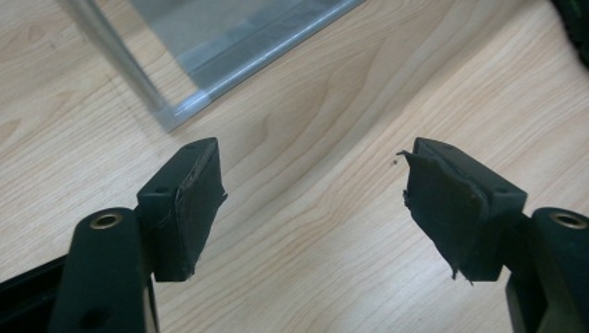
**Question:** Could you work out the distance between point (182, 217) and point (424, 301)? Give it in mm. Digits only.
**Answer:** 154

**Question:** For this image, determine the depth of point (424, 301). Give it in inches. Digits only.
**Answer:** 6.7

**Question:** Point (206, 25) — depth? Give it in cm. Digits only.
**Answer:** 22.1

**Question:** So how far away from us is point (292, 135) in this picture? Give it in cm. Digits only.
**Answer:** 19.8

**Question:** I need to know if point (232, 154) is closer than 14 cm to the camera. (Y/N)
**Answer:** N

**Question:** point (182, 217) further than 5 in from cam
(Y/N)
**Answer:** N

